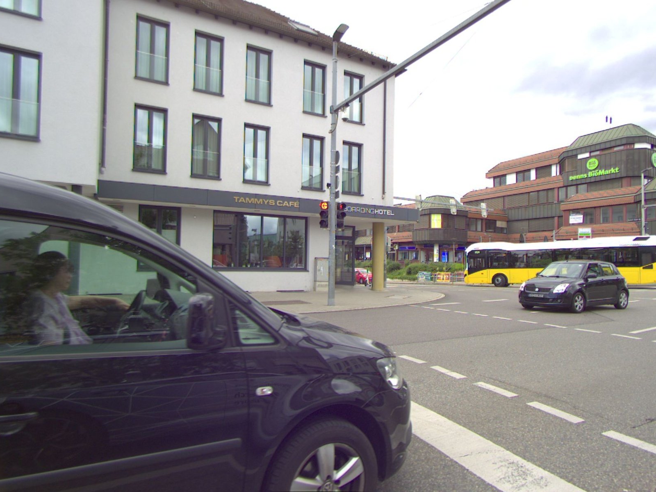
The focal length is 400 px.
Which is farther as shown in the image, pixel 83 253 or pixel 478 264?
pixel 478 264

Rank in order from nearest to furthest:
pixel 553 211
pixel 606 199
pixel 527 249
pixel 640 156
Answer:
pixel 527 249
pixel 606 199
pixel 640 156
pixel 553 211

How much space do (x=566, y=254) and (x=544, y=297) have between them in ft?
69.7

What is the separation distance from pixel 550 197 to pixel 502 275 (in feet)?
95.9

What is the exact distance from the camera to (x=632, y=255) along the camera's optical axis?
28.1 metres

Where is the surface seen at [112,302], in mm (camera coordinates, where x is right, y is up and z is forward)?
(-1529, -383, 2838)

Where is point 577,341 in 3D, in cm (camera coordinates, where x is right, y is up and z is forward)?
(419, -154, 682)

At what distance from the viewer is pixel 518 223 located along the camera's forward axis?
2195 inches

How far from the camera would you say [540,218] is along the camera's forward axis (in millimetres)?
53016

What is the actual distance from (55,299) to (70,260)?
114 cm

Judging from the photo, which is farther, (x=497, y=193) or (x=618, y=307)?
(x=497, y=193)

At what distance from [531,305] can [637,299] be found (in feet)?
17.8

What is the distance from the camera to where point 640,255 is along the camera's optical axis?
86.1 ft

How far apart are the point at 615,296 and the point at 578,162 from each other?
42.9 metres

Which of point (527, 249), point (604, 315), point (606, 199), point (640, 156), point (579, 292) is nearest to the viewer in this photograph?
point (604, 315)

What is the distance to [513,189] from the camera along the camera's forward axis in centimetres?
5633

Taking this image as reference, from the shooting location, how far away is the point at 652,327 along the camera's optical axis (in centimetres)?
834

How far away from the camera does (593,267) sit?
1299 cm

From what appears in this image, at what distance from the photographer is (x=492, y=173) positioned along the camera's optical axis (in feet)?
204

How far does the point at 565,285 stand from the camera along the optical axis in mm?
12107

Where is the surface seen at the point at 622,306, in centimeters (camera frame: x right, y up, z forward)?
(884, -174, 1227)

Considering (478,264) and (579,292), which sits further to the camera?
(478,264)

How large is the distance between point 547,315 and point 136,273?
10.6 metres
